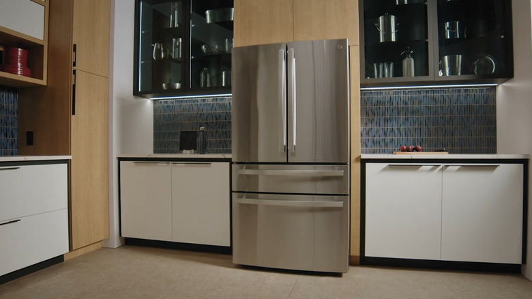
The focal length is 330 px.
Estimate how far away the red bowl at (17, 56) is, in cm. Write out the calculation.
Edges: (3, 56), (27, 56)
Physical size ≈ 18.2 cm
Size in pixels = 27 - 3 = 24 px
Distance from the camera = focal length × physical size / size in pixels = 330 × 18.2 / 24 = 250.2 cm
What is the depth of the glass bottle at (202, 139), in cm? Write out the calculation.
Edges: (202, 125), (202, 154)
Physical size ≈ 27.6 cm
Size in pixels = 154 - 125 = 29 px
Distance from the camera = focal length × physical size / size in pixels = 330 × 27.6 / 29 = 314.1 cm
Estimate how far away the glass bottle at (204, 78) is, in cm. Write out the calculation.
Edges: (205, 67), (205, 87)
Physical size ≈ 18.3 cm
Size in pixels = 87 - 67 = 20 px
Distance from the camera = focal length × physical size / size in pixels = 330 × 18.3 / 20 = 301.9 cm
